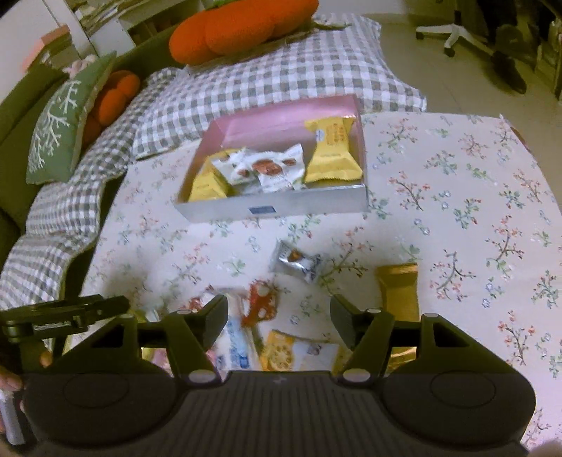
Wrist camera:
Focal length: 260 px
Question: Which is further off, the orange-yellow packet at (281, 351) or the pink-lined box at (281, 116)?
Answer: Between the pink-lined box at (281, 116) and the orange-yellow packet at (281, 351), the one that lies farther from the camera is the pink-lined box.

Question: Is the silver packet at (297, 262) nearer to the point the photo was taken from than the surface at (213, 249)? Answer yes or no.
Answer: Yes

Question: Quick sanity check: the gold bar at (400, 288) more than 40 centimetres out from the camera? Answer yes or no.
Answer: No

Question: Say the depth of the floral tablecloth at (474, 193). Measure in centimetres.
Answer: Along the camera's viewing axis, the floral tablecloth at (474, 193) is 25.8 centimetres out.

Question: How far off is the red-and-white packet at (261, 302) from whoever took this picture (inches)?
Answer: The red-and-white packet at (261, 302) is at a depth of 9.4 inches.

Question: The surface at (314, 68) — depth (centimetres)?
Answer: Looking through the camera, the surface at (314, 68) is about 38.0 centimetres away.

